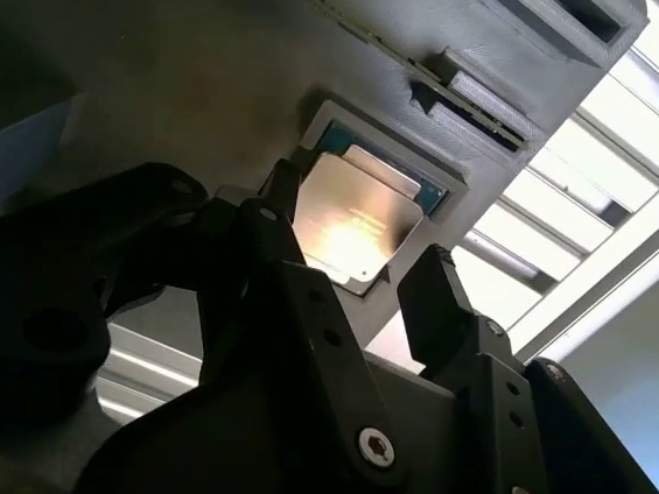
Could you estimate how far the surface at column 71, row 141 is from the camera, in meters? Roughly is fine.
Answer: Estimated at 0.16 m.
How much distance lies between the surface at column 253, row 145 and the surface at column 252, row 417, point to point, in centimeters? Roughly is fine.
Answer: About 11 cm, straight-line.
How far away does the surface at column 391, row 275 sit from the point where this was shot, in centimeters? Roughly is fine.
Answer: 19 cm from the camera.
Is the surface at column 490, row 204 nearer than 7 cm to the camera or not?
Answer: No.
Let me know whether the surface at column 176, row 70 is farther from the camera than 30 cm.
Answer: No.
